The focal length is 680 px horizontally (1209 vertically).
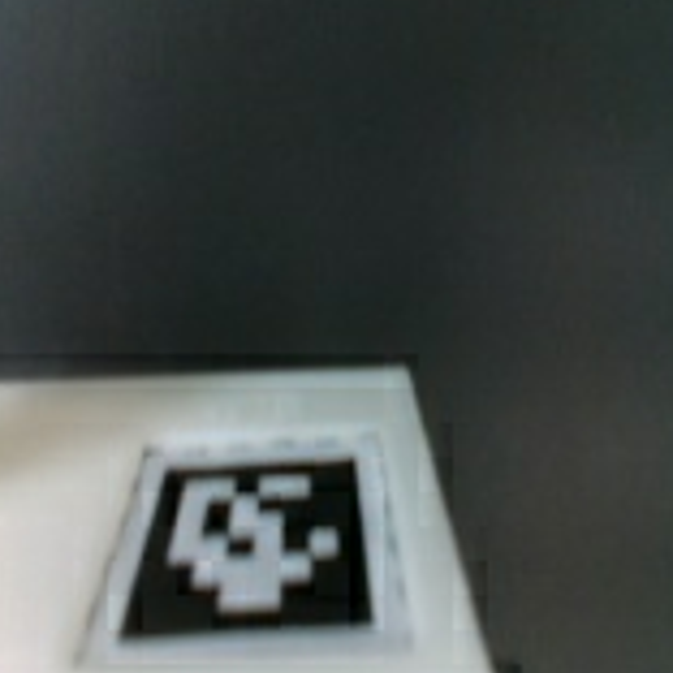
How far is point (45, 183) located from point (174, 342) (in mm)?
32

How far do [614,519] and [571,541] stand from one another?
0.41 inches

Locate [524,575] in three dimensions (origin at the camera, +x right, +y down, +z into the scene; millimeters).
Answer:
(45, 32, 165)

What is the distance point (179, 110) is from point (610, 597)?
12.0 cm

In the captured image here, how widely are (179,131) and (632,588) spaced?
12.3cm

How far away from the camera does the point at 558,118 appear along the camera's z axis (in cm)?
14.5

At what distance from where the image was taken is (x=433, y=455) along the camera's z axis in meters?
0.157

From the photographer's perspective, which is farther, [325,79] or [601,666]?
[601,666]

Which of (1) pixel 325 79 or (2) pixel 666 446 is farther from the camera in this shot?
(2) pixel 666 446

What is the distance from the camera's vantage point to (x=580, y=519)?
0.535 ft

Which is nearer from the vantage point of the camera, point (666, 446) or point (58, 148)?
point (58, 148)

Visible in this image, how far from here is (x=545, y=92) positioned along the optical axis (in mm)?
144

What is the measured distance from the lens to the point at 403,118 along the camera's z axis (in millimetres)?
143

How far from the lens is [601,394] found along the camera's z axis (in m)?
0.158

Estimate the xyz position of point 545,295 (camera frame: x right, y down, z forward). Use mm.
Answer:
(46, -5, 152)

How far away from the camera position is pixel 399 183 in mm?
145

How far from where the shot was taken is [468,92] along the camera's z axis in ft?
0.469

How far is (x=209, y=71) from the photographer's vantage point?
0.138 meters

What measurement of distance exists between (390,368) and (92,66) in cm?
7.1

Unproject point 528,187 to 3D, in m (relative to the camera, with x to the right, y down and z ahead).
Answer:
(0.041, -0.018, 0.147)
